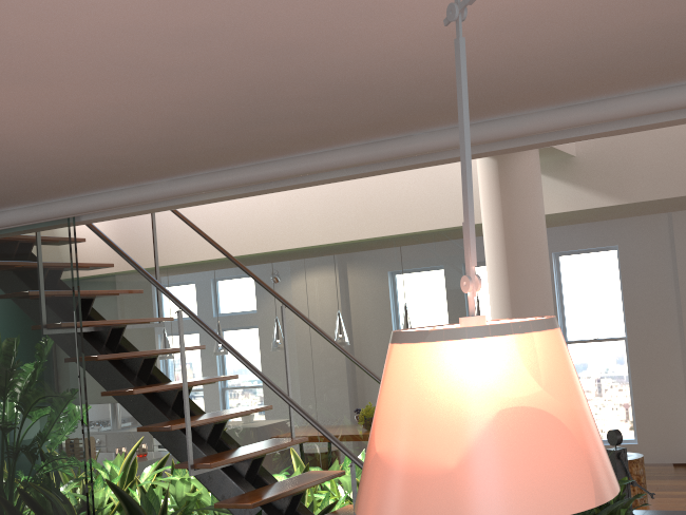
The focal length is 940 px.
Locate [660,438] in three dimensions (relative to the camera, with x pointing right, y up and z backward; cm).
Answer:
(333, -190, -961)

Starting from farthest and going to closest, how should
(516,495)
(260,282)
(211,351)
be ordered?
(211,351)
(260,282)
(516,495)

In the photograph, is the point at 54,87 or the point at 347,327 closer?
the point at 54,87

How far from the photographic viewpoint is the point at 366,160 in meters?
3.26

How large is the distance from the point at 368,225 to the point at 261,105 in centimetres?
342

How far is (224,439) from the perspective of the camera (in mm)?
4529

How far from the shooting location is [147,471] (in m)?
6.46

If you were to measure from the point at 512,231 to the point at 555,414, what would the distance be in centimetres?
358

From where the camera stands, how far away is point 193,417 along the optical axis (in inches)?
176

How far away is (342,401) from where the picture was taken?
6250 mm

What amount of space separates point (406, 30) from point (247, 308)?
476cm

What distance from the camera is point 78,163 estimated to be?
3.25m

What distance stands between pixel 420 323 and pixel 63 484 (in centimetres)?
260

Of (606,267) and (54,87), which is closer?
(54,87)

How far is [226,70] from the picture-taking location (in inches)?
88.9

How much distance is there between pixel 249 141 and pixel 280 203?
10.7 feet

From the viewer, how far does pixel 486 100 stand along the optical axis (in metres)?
2.77

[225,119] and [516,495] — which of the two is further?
[225,119]

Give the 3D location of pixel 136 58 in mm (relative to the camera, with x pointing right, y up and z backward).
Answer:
(-456, 441, -2118)

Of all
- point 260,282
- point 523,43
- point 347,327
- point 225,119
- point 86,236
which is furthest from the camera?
point 86,236

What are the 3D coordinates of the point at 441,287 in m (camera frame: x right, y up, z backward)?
(0.63, -0.19, -5.90)

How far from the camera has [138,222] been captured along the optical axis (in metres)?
6.98

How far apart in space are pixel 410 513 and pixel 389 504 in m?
0.03
